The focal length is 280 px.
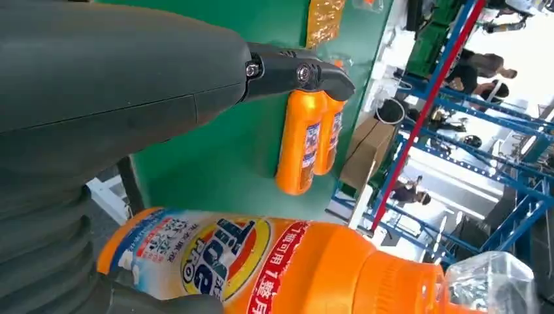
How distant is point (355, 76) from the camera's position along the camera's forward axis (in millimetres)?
783

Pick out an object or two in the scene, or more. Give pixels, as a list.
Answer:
- bottle (261, 262)
